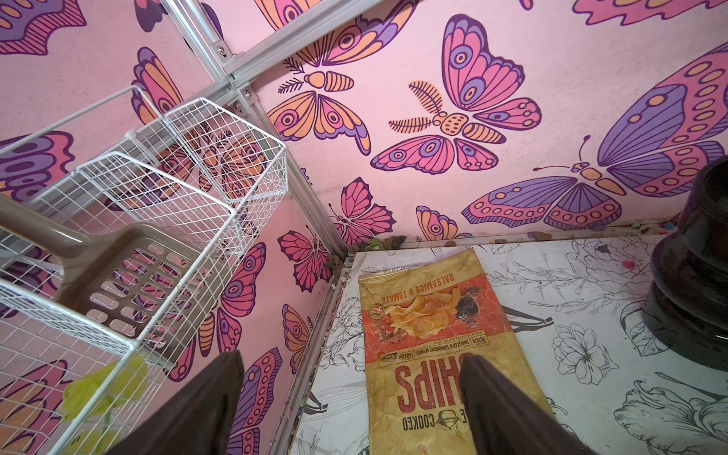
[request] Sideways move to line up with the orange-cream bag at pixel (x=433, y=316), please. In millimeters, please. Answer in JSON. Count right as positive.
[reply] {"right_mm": 127}
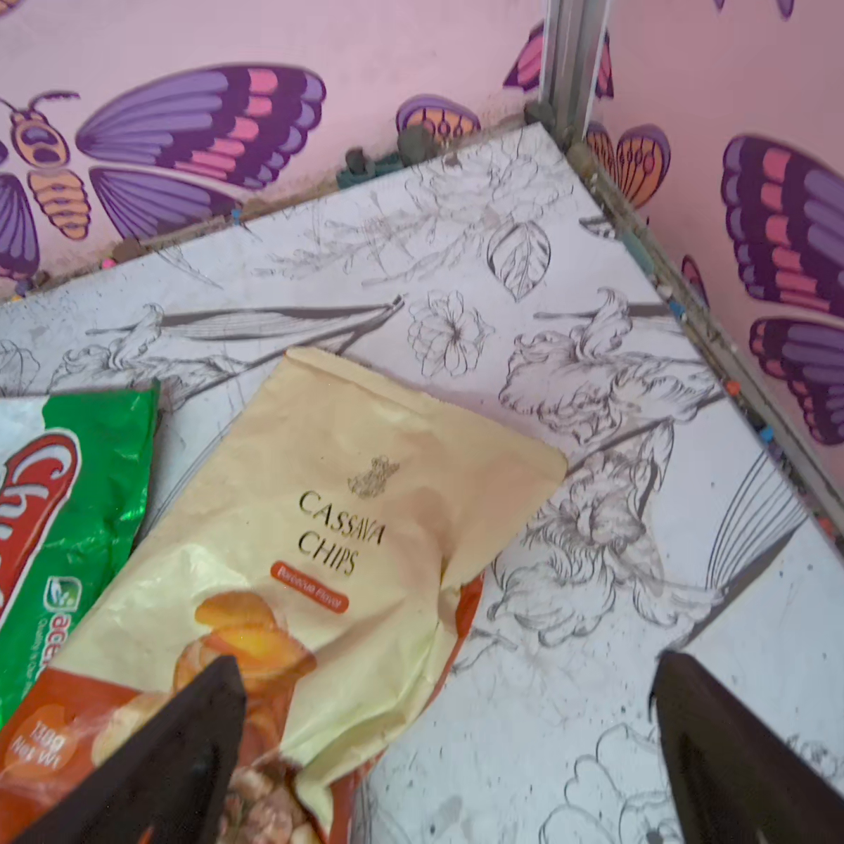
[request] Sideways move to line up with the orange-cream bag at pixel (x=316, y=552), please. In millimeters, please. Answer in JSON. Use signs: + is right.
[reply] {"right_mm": -71}
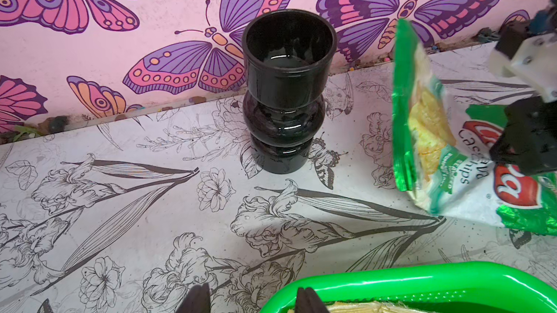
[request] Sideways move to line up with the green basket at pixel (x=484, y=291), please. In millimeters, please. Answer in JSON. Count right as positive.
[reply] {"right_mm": 192}
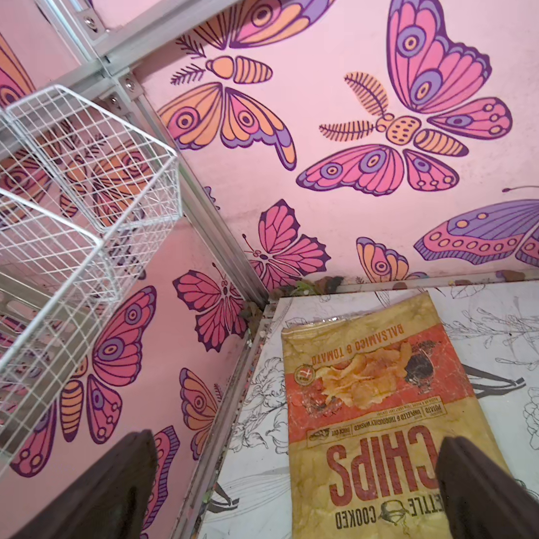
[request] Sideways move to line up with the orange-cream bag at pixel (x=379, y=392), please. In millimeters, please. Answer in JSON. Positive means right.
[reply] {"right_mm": 96}
